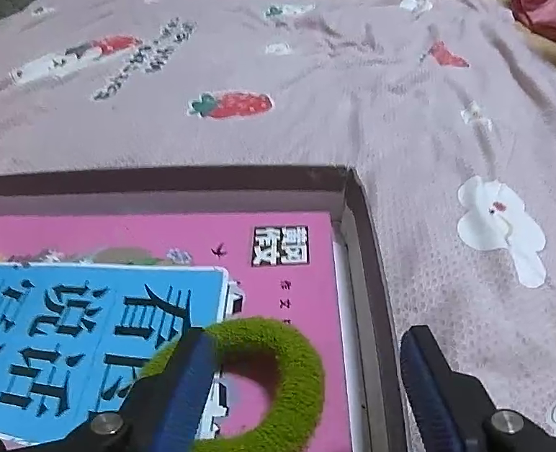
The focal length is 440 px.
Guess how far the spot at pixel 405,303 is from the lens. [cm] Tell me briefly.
21.7 centimeters.
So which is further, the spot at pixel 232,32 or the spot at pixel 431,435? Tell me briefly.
Probably the spot at pixel 232,32.
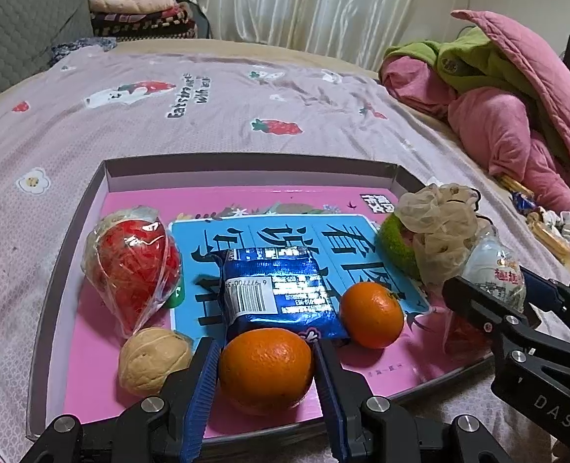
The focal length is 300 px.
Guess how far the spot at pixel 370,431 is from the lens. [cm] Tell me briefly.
6.6 centimeters.
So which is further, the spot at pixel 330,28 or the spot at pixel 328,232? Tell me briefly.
Probably the spot at pixel 330,28.
